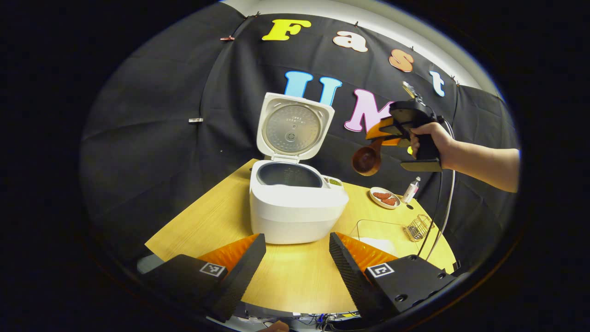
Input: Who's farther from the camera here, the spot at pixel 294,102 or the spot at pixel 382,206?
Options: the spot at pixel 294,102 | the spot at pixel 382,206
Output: the spot at pixel 382,206
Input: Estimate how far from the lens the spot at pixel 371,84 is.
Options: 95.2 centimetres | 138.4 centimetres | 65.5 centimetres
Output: 65.5 centimetres
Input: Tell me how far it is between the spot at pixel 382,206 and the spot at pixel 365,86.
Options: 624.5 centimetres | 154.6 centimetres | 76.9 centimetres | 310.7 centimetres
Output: 76.9 centimetres
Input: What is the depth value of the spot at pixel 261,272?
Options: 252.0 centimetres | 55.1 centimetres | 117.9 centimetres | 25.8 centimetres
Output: 25.8 centimetres
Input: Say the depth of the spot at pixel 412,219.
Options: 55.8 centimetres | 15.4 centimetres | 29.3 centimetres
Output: 55.8 centimetres
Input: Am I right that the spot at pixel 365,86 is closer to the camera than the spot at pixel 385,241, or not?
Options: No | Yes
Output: No
